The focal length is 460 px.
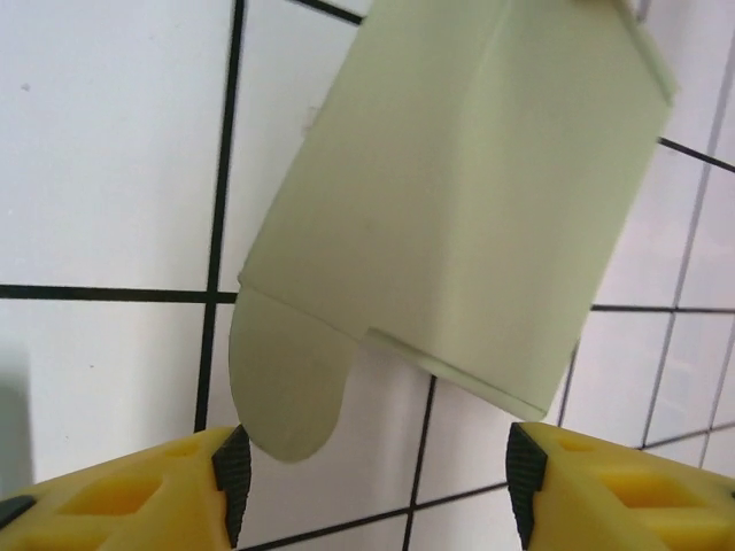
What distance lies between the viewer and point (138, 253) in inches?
5.28

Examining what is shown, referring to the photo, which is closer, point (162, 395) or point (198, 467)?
point (198, 467)

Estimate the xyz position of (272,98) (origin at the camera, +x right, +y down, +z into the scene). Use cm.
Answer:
(-3.0, -5.9, 14.5)

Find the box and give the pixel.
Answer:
[482,195]

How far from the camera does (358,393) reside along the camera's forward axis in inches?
7.31

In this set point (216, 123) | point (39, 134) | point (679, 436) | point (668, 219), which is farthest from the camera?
point (679, 436)

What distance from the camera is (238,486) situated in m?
0.09

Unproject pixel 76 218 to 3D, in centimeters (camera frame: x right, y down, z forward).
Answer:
(-8.1, -1.7, 12.5)

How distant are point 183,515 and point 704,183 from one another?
0.35 m

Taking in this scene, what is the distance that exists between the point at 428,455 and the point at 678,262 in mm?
214

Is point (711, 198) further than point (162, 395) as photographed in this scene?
Yes

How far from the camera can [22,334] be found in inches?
4.84

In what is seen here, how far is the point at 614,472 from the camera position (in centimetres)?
6.9

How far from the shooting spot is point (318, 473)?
183 mm

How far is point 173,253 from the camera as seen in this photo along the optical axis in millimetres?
139

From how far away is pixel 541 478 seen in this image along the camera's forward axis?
7.6cm

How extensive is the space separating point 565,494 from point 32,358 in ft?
0.45

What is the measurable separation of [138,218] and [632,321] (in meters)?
0.28
